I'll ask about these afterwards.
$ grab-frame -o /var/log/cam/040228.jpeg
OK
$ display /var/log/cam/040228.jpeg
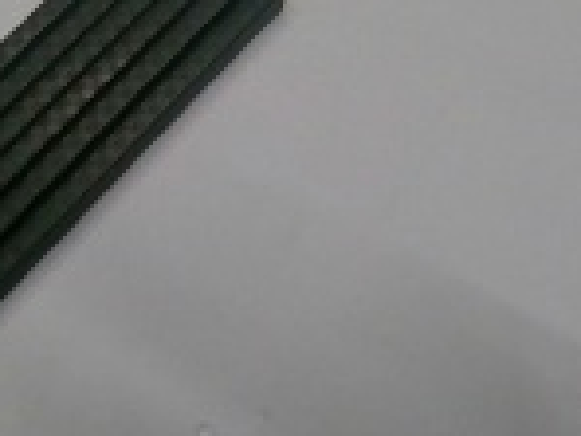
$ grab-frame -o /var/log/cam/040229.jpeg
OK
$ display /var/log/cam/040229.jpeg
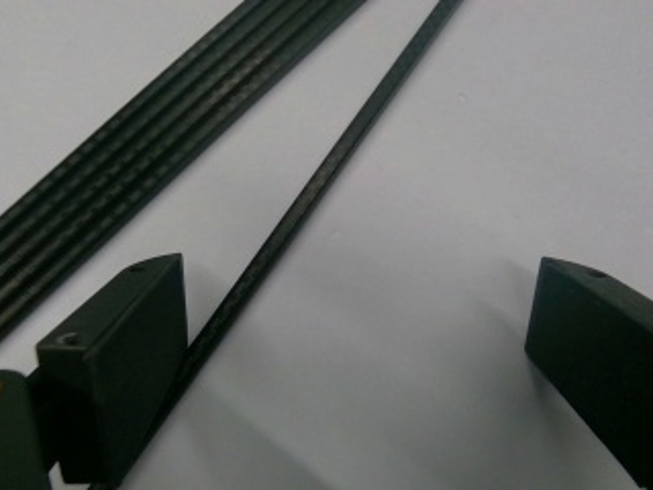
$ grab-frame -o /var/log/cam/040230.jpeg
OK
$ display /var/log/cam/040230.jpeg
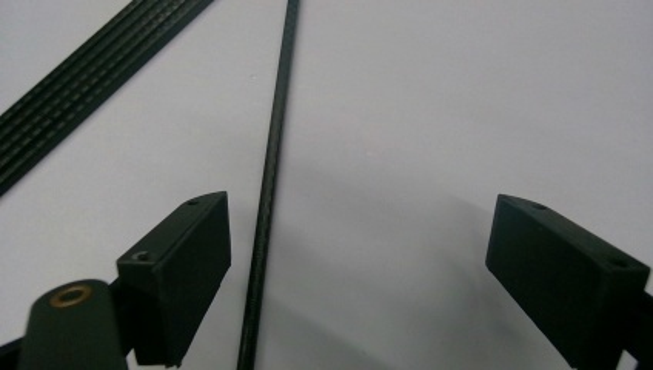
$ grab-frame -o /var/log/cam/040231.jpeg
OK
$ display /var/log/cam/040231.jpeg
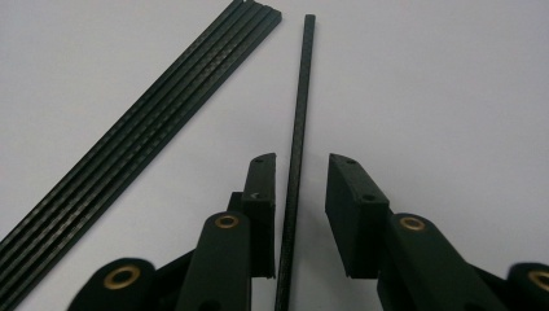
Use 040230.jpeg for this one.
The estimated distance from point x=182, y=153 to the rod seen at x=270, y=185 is 4 cm.
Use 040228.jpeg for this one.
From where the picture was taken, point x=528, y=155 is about 17 cm away.
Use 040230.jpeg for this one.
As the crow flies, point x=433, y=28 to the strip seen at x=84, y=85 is 16 cm.
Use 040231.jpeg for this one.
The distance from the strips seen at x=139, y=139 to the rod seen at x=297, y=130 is 8 cm.
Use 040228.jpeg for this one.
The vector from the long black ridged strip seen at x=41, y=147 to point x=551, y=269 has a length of 9 cm.
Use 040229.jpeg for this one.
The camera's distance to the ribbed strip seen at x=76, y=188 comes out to 12 cm.
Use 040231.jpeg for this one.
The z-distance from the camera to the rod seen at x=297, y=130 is 14 cm.
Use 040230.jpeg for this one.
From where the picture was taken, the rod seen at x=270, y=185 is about 13 cm away.
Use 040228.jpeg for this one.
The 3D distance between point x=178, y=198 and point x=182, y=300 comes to 2 cm.
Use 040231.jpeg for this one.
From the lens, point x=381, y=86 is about 15 cm away.
